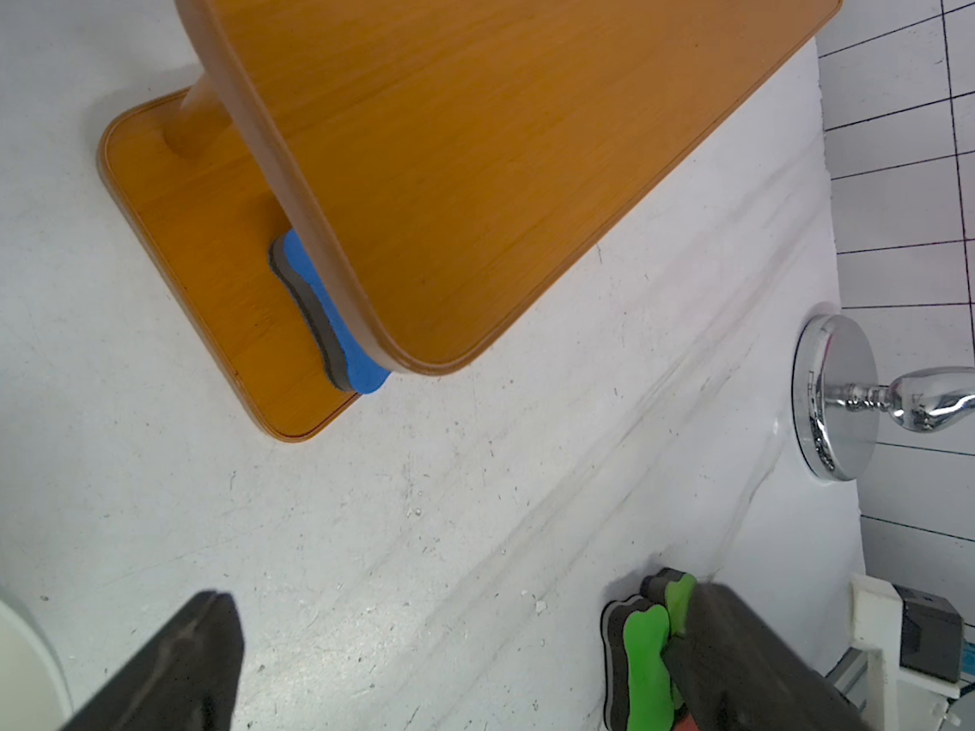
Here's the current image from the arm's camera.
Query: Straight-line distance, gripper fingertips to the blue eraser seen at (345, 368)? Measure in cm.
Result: 14.6 centimeters
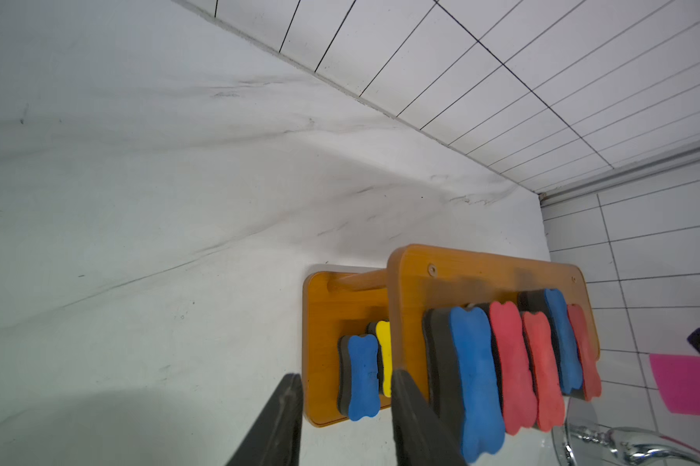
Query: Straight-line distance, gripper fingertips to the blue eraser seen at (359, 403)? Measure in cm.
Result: 18.1 centimeters
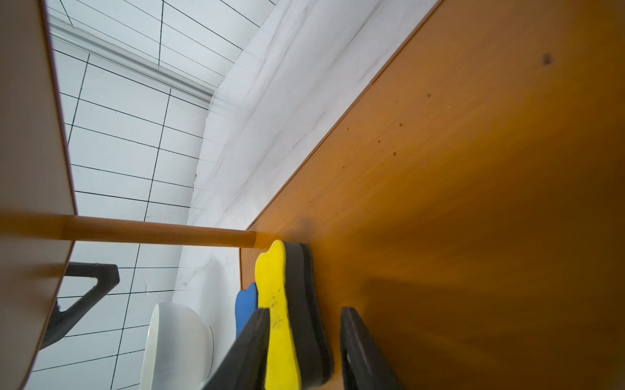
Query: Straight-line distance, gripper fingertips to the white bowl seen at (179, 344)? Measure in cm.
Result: 21.9 centimeters
